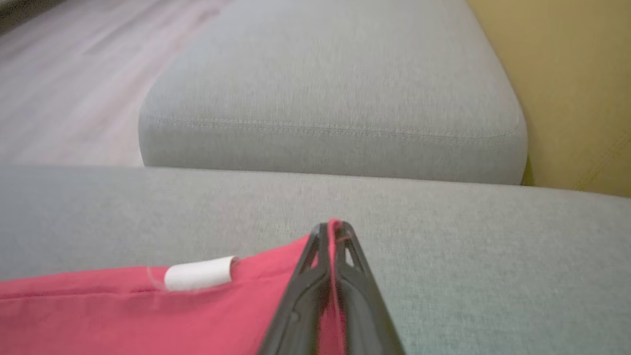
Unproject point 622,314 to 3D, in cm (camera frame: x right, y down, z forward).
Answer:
(18.9, 8.3, 14.7)

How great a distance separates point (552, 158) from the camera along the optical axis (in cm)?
36.6

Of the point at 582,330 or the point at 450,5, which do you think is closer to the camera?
the point at 582,330

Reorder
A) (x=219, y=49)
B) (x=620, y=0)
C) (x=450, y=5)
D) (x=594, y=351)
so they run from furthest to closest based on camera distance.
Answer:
1. (x=450, y=5)
2. (x=219, y=49)
3. (x=620, y=0)
4. (x=594, y=351)

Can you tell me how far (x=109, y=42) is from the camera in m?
1.47

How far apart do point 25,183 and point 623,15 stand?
2.036 feet

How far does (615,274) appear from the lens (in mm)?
167

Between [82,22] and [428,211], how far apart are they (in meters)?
2.25

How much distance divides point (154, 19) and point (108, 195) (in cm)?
180.0

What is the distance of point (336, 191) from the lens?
24.5 cm

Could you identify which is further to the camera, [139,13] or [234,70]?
[139,13]

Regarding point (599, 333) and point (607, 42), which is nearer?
point (599, 333)

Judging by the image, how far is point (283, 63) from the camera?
0.41 metres

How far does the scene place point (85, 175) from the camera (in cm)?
27.2

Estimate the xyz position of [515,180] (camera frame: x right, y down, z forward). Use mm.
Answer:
(262, 4, 356)

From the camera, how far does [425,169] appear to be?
0.34m

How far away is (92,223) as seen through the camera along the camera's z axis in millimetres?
216

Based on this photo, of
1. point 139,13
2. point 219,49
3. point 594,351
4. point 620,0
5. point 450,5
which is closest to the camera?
point 594,351

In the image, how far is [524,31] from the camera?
45.8 cm

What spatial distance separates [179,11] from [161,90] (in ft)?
5.40

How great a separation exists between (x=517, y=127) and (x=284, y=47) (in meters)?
0.34

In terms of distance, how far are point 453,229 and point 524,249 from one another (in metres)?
0.05

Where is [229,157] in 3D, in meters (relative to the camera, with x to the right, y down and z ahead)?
(-0.112, -0.025, 0.380)
